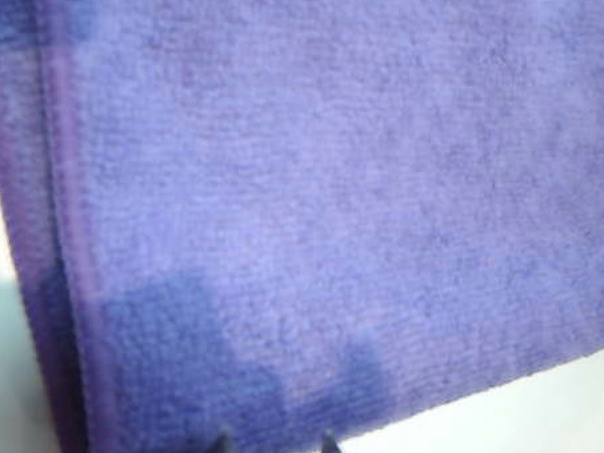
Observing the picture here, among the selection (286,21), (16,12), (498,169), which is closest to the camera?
(16,12)

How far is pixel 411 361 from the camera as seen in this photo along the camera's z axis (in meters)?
0.144

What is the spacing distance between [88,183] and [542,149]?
0.121 metres

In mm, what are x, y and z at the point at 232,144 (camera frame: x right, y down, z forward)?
(-14, -16, 122)

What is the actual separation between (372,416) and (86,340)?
0.066 metres

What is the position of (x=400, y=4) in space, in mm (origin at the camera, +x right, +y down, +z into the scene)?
(23, -52, 140)

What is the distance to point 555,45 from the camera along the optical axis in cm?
16.5

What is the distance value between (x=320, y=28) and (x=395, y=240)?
52mm

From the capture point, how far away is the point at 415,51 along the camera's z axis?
0.471 feet

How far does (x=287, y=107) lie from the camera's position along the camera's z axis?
128 millimetres

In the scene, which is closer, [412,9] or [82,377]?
[82,377]

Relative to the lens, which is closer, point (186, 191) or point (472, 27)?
point (186, 191)

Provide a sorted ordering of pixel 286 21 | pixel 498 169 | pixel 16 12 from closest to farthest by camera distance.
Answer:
1. pixel 16 12
2. pixel 286 21
3. pixel 498 169

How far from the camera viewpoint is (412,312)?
0.145 metres

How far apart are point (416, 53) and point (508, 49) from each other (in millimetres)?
31

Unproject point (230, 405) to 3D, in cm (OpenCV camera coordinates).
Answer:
(-1.4, 3.6, 12.2)

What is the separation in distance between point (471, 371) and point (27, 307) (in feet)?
0.335

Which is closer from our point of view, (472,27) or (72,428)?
(72,428)

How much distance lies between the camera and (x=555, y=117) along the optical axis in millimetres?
168

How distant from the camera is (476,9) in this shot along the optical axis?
151 millimetres

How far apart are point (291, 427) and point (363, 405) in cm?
1.8

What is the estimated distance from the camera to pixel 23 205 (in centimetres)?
10.7

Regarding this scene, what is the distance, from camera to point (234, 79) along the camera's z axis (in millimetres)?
121
